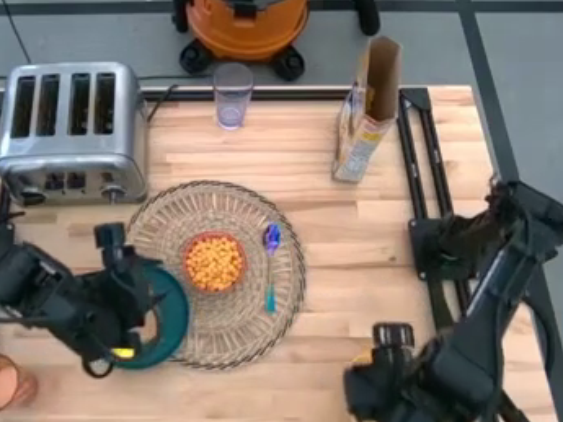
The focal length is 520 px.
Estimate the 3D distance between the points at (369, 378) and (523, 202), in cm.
29.7
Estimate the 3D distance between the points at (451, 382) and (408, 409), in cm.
7.2
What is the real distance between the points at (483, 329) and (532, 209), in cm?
19.2
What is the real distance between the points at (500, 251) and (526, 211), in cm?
9.2
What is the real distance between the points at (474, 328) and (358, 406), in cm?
19.6
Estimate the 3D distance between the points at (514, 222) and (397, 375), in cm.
23.7
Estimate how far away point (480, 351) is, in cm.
54.3
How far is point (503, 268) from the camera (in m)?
0.577
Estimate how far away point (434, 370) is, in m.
0.540
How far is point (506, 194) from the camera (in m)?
0.643
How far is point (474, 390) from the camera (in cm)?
52.8
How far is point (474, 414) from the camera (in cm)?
54.5
